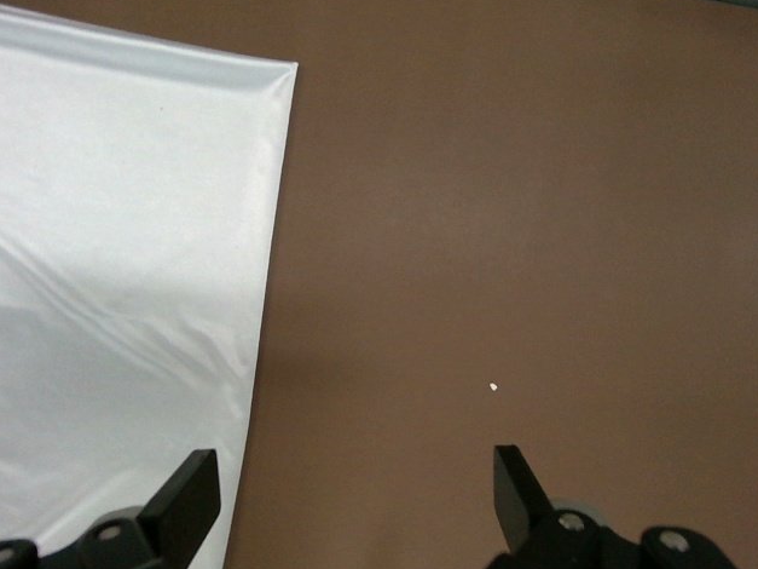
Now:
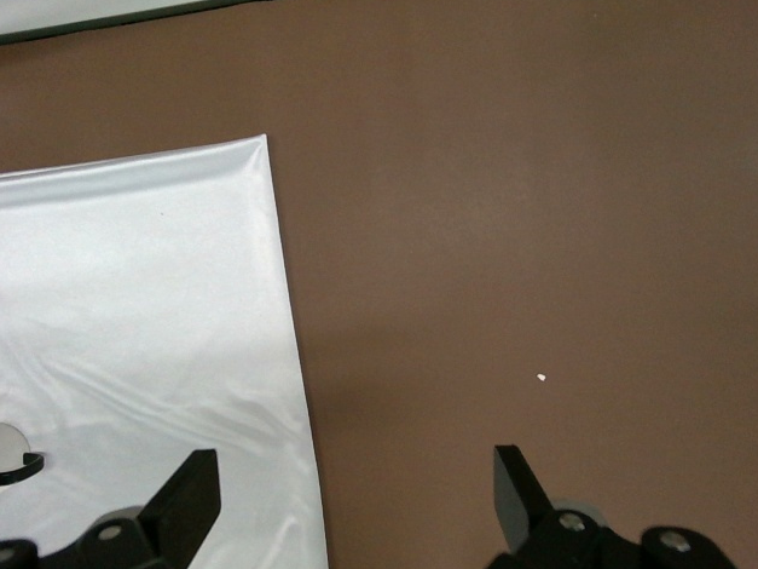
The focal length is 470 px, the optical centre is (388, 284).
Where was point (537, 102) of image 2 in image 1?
[570, 124]
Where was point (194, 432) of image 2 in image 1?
[130, 347]
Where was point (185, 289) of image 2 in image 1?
[163, 196]
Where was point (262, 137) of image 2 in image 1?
[294, 65]
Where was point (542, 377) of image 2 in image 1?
[494, 386]
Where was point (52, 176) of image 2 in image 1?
[46, 25]
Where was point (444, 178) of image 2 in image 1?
[461, 168]
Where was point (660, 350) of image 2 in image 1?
[607, 392]
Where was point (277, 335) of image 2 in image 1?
[248, 273]
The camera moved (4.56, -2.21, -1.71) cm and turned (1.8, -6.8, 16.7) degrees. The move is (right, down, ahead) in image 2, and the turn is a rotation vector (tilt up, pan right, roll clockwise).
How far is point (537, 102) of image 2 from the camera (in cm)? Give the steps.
Same point in image 1: (570, 124)
Lens distortion: small
Corrected for the turn = (570, 124) rotated by (-1.8, 6.8, -16.7) degrees = (579, 78)
Disparity in x = 579 - 537 = 42 px
Pixels from centre = 579 - 388 = 191 px
Depth = (focal length * move right - pixels from centre * move ahead) / disparity = (470 * 4.56 - 191 * (-1.71)) / 42 = (2143.2 - (-326.61)) / 42 = 2469.81 / 42 = 58.8 cm
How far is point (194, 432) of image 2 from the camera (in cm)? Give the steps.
Same point in image 1: (130, 347)
Lens distortion: small
Corrected for the turn = (130, 347) rotated by (-1.8, 6.8, -16.7) degrees = (225, 419)
Disparity in x = 225 - 194 = 31 px
Pixels from centre = 225 - 388 = -163 px
Depth = (focal length * move right - pixels from centre * move ahead) / disparity = (470 * 4.56 - (-163) * (-1.71)) / 31 = (2143.2 - 278.73) / 31 = 1864.47 / 31 = 60.1 cm
